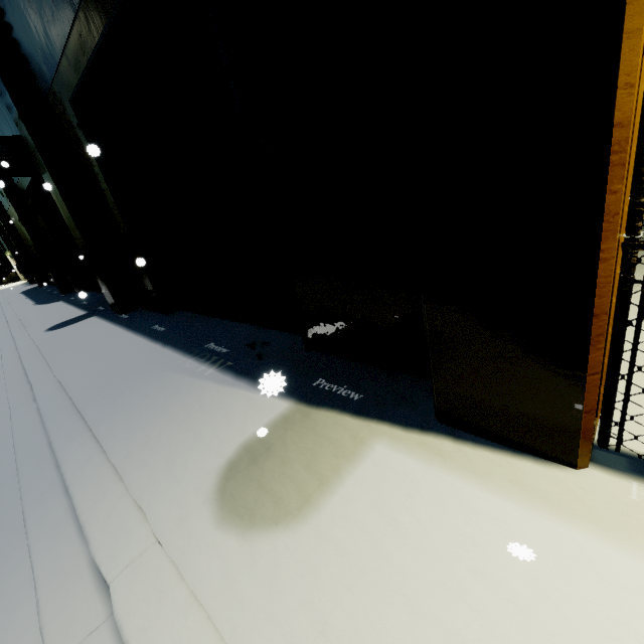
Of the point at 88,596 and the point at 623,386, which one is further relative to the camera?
the point at 623,386

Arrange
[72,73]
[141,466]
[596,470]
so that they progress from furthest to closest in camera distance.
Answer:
[72,73], [141,466], [596,470]

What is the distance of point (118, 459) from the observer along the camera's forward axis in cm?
316

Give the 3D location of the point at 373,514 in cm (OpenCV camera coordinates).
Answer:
(33, 123, 205)

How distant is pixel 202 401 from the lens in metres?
3.76

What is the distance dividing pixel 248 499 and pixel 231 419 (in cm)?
107

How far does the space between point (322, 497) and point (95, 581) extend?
1730 mm

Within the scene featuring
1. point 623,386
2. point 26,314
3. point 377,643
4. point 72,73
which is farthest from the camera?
point 26,314

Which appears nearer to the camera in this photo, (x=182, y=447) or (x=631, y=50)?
(x=631, y=50)

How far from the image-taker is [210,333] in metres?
5.86

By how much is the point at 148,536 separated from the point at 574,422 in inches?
113

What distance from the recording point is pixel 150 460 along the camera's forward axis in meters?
3.04

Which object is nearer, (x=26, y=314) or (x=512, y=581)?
(x=512, y=581)

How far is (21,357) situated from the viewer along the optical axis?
283 inches

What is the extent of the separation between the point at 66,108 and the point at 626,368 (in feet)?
31.7

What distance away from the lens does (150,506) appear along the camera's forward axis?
2523 millimetres

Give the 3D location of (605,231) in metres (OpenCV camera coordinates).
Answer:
(1.28, -0.41, 1.45)

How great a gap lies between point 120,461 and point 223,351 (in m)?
2.08

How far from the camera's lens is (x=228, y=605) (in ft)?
5.81

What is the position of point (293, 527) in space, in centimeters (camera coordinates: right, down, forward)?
(-19, 134, 210)

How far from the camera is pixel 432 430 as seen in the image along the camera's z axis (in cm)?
258

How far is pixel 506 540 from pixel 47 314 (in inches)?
586

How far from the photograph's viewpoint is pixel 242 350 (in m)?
4.84
